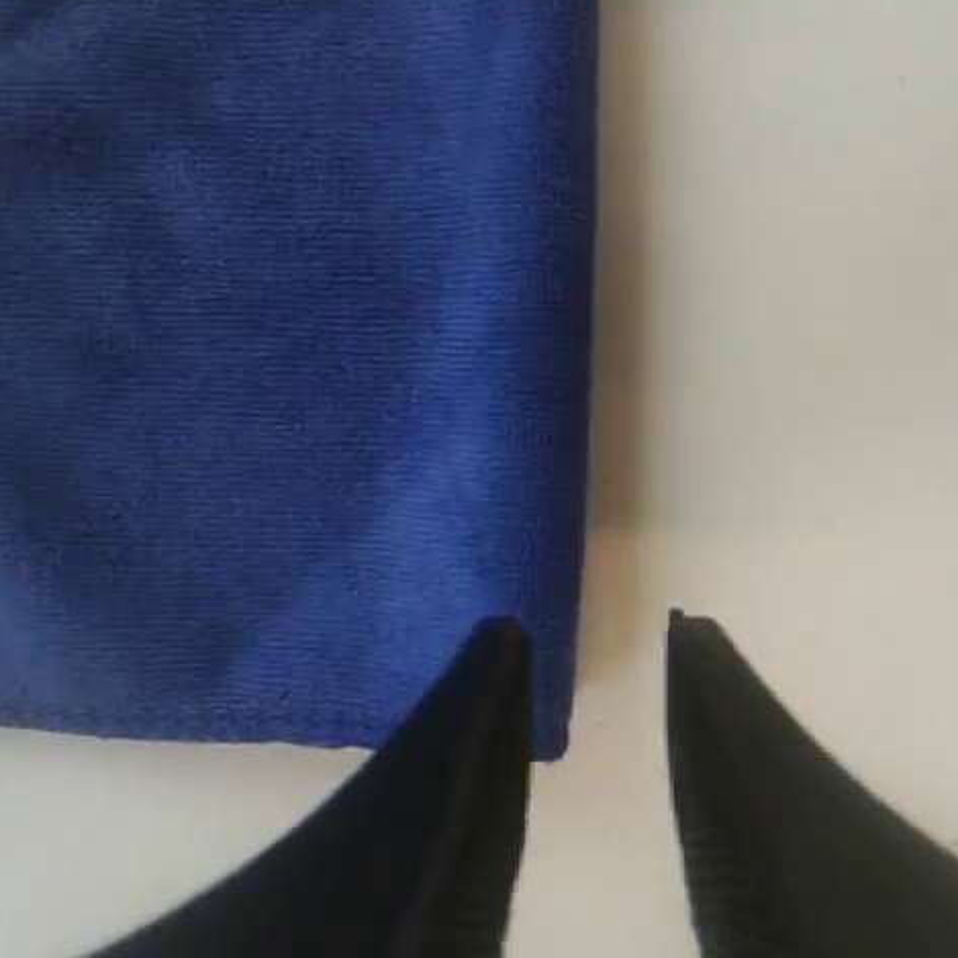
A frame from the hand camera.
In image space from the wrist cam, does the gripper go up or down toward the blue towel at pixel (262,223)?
Up
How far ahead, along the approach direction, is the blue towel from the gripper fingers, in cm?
6.9 cm
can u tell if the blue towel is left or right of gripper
Left
